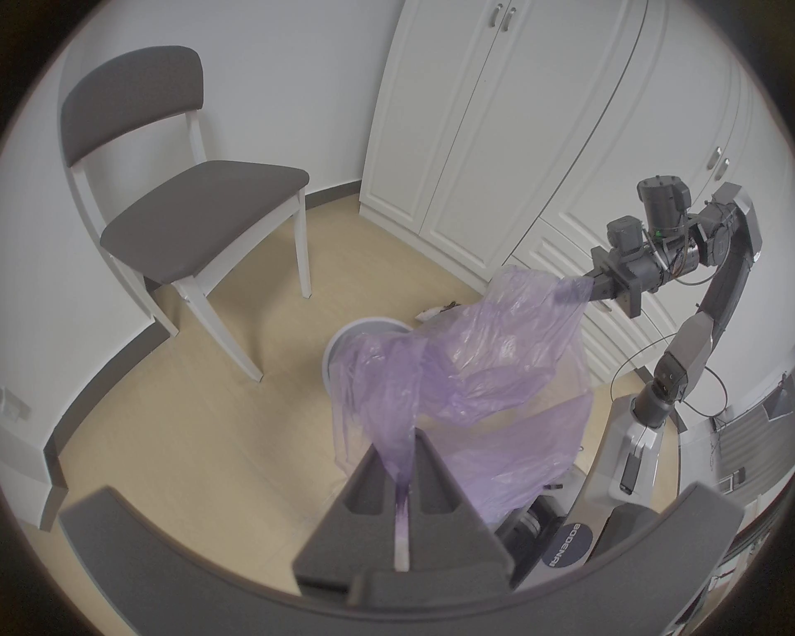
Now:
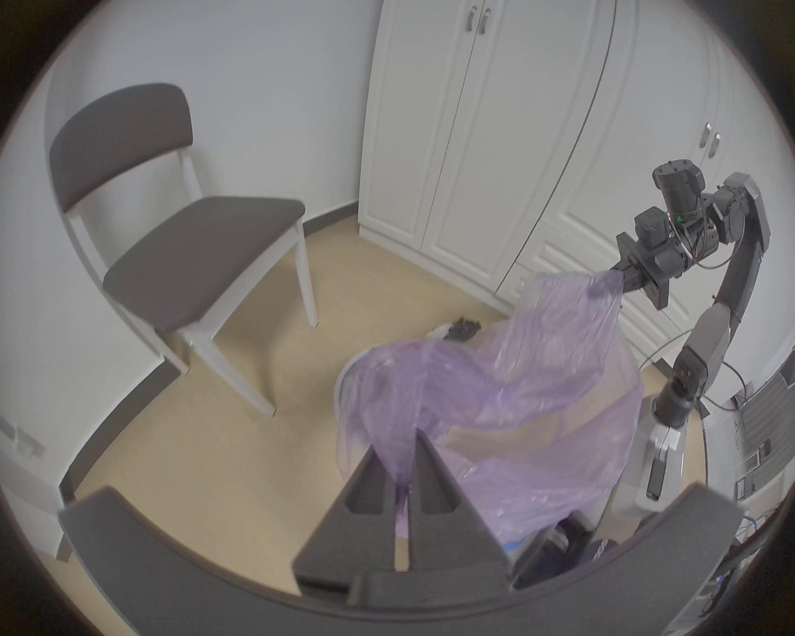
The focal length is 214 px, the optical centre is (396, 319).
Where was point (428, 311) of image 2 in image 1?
[421, 294]
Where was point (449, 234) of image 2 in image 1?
[448, 220]
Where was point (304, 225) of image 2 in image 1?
[306, 197]
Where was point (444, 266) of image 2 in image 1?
[441, 251]
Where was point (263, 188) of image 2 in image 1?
[268, 157]
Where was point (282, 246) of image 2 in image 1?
[282, 214]
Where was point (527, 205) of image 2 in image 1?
[528, 200]
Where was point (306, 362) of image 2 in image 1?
[296, 332]
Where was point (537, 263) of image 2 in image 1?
[532, 258]
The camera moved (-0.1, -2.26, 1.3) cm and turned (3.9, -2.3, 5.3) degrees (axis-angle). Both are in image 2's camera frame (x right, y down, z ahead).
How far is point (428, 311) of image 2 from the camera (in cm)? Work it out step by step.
Match in image 1: (421, 294)
Lens distortion: small
Corrected for the turn = (421, 294) rotated by (-3.9, 2.3, -5.3) degrees = (428, 306)
Disparity in y = 306 - 311 = -5 px, too small to triangulate
Depth by eye ~ 87.7 cm
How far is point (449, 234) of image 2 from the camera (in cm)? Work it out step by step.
Match in image 1: (448, 220)
Lens distortion: small
Corrected for the turn = (448, 220) rotated by (-3.9, 2.3, -5.3) degrees = (447, 232)
Disparity in x = 447 - 449 = -2 px, too small to triangulate
Depth by eye ~ 86.2 cm
